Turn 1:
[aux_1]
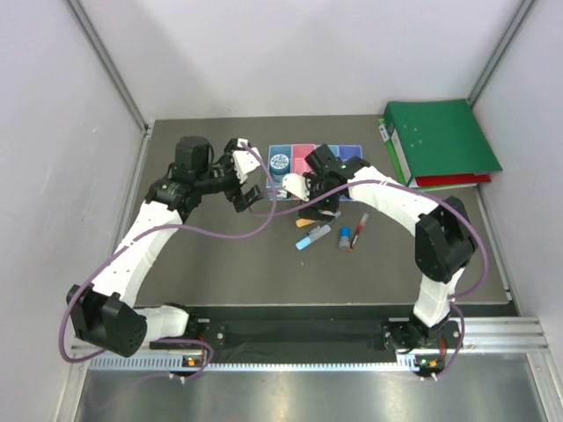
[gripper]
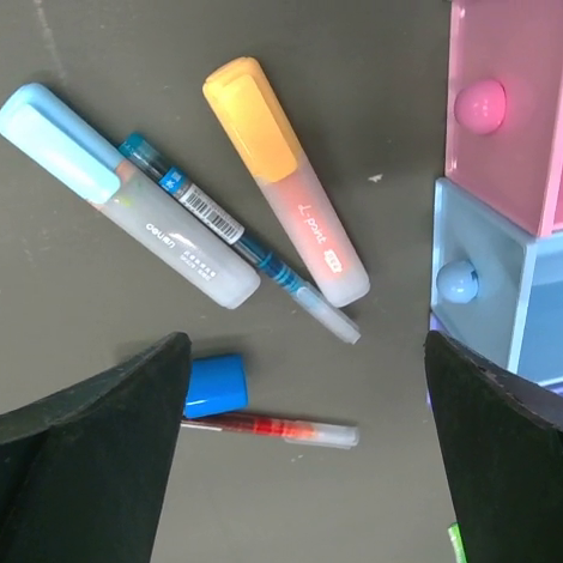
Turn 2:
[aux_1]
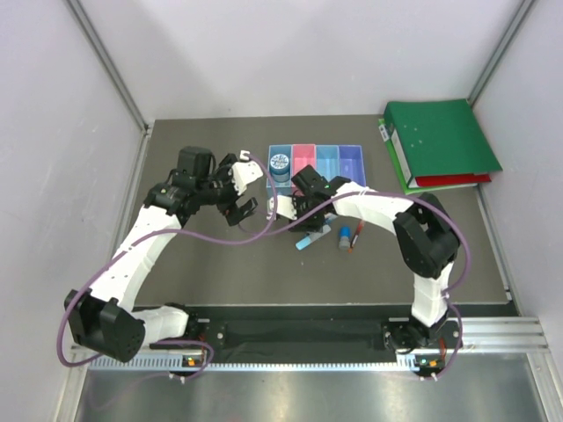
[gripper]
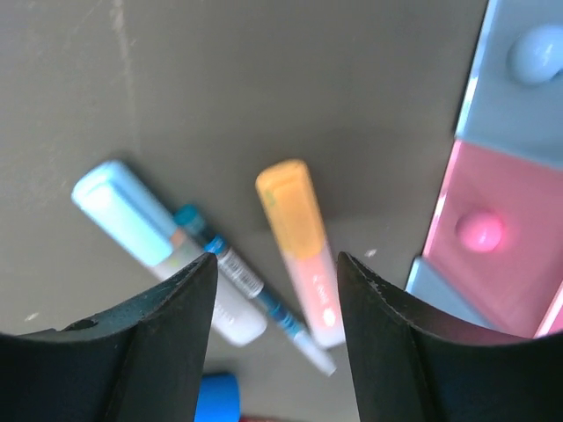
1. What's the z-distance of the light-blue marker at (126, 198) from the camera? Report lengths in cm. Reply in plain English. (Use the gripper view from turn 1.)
Somewhere near 18.3 cm.
